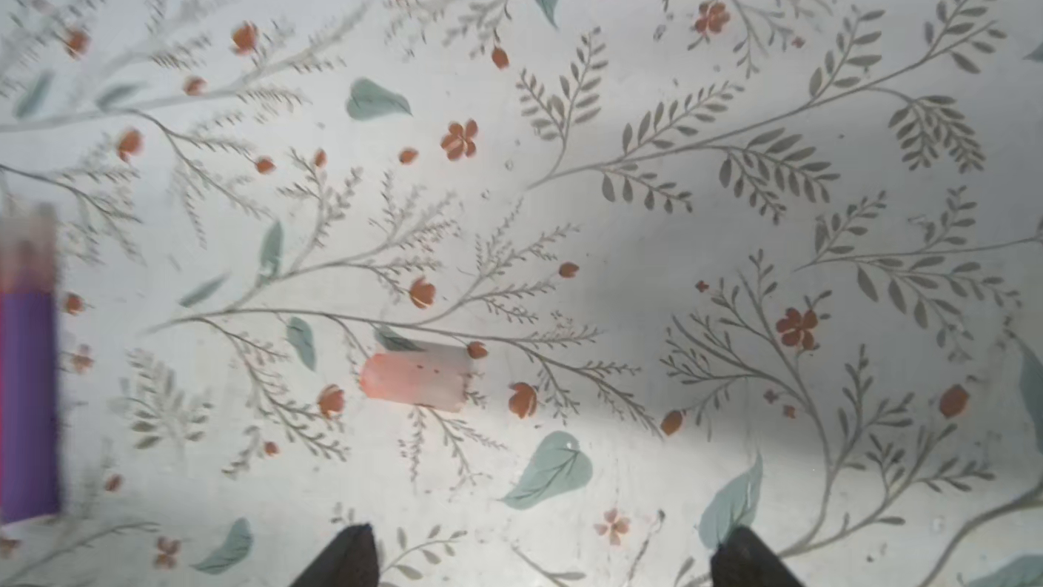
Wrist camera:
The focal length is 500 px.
Prompt: I'm curious how long the purple pen is. (Unit: millimeters) A rough figure will do. Reply in plain English.
Response: My estimate is 130 millimetres.

Prompt: I'd like the distance from the camera to the purple pen. (Unit: millimeters) A rough figure will do. Reply in plain English.
Response: Maybe 234 millimetres.

